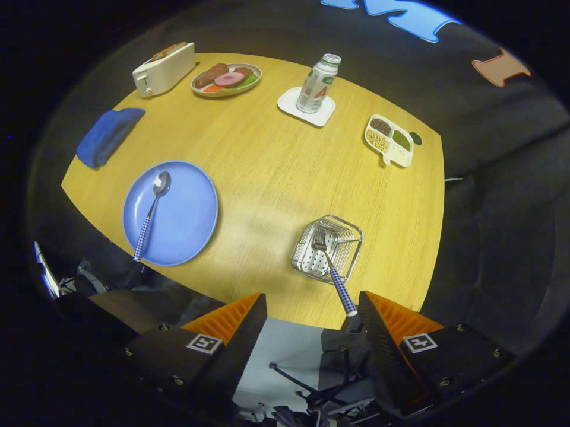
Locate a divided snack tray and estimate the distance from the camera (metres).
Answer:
(390,140), 0.438 metres

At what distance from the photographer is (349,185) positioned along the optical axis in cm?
39.8

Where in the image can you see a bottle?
(318, 82)

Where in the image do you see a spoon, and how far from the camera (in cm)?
(151, 213), 30.3 cm

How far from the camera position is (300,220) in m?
0.37

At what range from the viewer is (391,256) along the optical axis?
0.37 m

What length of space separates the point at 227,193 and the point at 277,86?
0.39 meters

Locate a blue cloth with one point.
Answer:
[107, 135]

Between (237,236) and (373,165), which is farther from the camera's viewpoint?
(373,165)

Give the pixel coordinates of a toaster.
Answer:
(164, 70)

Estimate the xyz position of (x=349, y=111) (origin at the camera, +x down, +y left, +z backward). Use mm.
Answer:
(-333, -166, -452)

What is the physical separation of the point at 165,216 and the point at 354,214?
379mm

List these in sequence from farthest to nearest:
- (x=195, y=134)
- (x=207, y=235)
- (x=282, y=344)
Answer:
1. (x=282, y=344)
2. (x=195, y=134)
3. (x=207, y=235)

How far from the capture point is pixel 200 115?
1.274 feet

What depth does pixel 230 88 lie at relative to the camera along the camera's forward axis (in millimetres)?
396

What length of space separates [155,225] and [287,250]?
0.861 ft

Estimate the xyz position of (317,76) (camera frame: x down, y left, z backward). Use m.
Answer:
(-0.320, -0.049, -0.293)

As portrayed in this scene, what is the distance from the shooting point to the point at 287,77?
458 millimetres

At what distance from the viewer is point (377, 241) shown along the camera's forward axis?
0.38 m

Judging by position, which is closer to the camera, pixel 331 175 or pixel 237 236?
pixel 237 236

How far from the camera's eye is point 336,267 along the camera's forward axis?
0.35m

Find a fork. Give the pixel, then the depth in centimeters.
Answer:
[330, 267], 27.0 centimeters

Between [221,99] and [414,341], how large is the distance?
590 mm
